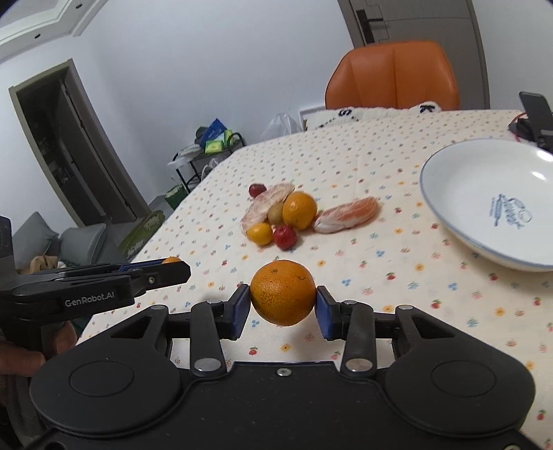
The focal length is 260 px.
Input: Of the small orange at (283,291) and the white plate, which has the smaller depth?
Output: the small orange
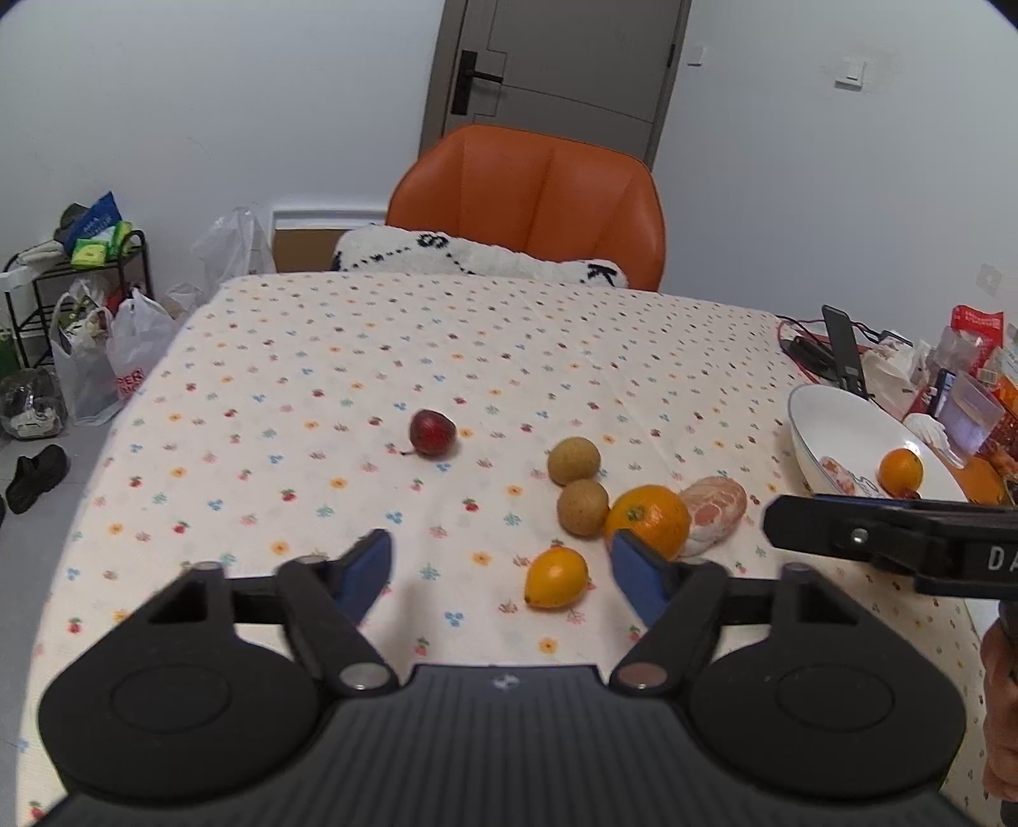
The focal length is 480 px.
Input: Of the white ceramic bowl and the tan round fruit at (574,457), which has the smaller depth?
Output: the tan round fruit
